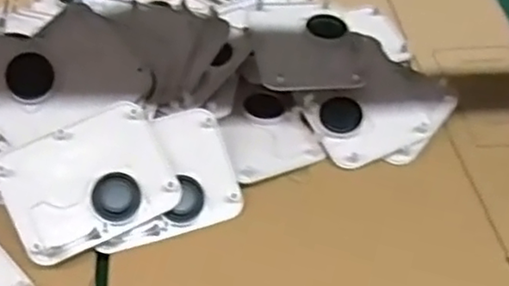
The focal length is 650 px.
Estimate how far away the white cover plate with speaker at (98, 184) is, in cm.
50.8
